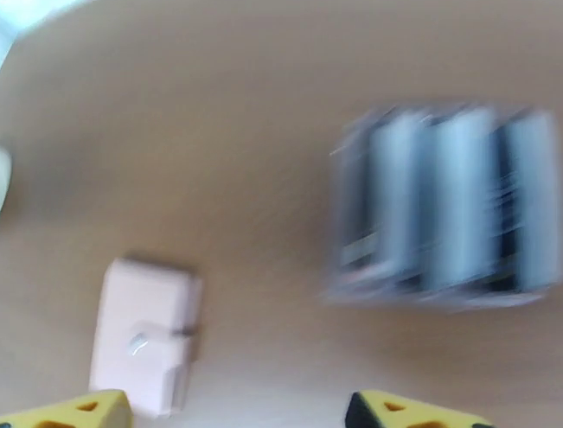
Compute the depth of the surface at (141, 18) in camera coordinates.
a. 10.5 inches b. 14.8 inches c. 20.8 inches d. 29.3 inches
b.
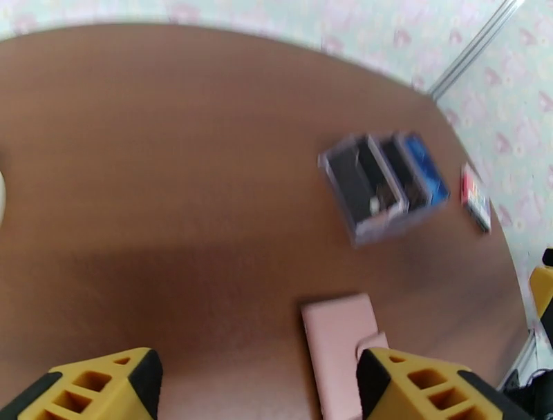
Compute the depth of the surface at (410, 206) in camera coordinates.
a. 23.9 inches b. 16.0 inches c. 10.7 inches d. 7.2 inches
c.
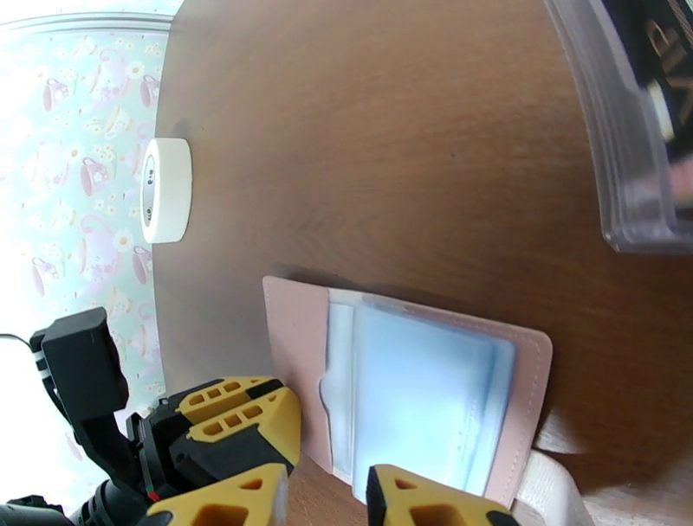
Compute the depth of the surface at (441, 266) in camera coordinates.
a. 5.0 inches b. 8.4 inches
a.
